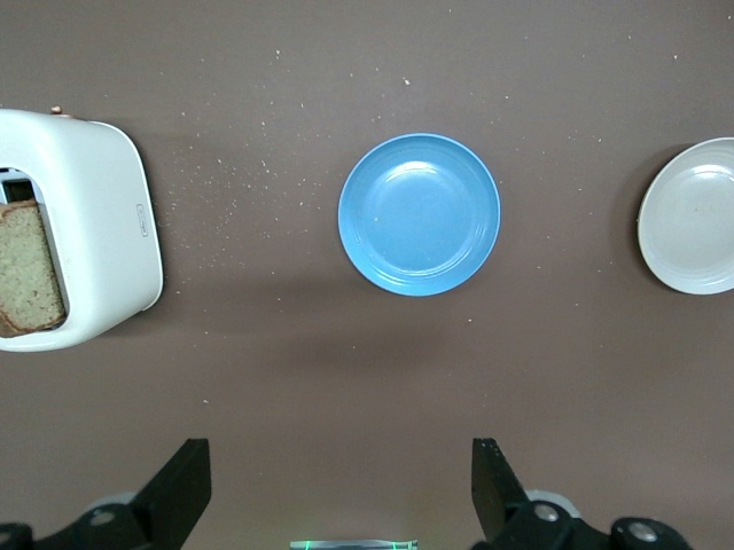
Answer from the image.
Input: To keep clear of the toaster, which way should the gripper head, right or left, from the camera's view?
A) right B) left
Output: A
Input: For someone facing the lens head-on, which arm, right or left, would have to reach across their body to touch the toaster?
A) left B) right
Output: A
